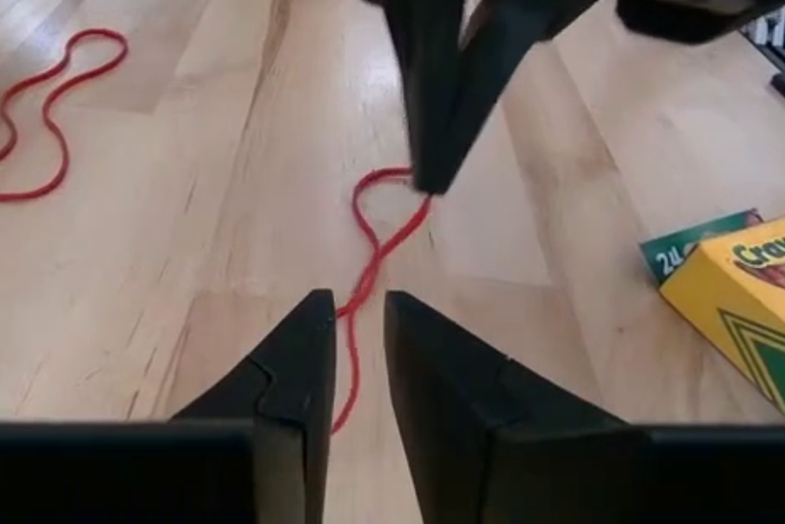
Q: How far forward along the gripper's pointing direction does the crayon box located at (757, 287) sit relative to the gripper's fingertips? [m] Return JSON.
A: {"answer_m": 0.068}
Q: Which way is the crayon box, left or right of the gripper jaws? Return JSON.
A: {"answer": "right"}
